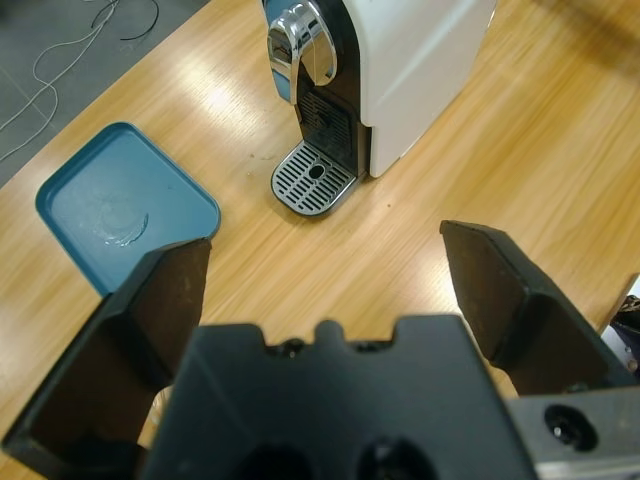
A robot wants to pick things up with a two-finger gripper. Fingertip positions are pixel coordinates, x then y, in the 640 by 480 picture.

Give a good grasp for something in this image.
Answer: [[144, 152], [161, 138]]

